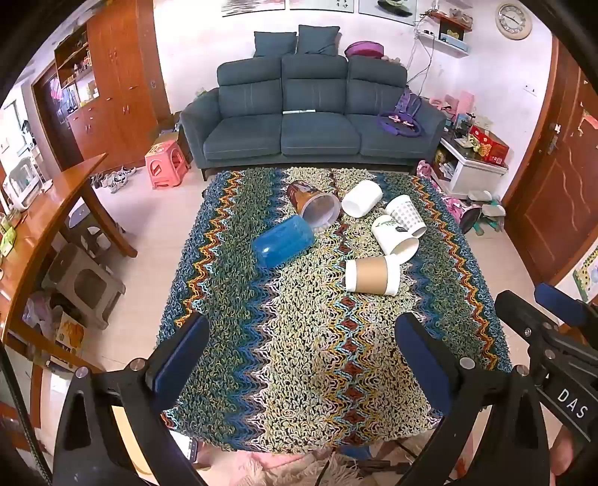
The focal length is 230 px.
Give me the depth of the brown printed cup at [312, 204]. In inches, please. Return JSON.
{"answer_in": 17.4}
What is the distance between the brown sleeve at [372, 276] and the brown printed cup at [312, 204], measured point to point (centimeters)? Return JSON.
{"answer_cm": 18.9}
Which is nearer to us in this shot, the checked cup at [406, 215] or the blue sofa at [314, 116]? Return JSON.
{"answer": "checked cup"}
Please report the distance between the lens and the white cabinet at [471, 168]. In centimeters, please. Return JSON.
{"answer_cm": 124.3}
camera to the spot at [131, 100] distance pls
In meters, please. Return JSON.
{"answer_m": 1.427}
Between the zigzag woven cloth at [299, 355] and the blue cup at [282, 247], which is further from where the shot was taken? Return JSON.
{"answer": "blue cup"}
